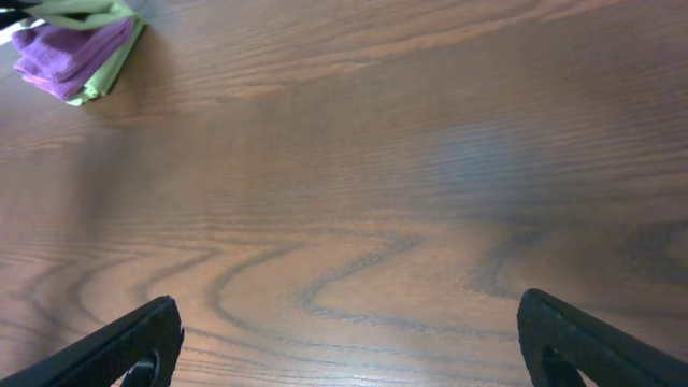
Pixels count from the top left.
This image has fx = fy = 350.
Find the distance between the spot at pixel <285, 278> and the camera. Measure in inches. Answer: about 11.8 inches
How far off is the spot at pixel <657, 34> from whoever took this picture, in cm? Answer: about 24.9 centimeters
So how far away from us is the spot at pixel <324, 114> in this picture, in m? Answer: about 0.347 meters
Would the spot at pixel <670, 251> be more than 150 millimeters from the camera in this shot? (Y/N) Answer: Y
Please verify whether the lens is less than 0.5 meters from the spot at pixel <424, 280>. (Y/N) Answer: Y
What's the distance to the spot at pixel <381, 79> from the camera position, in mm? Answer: about 334 millimeters
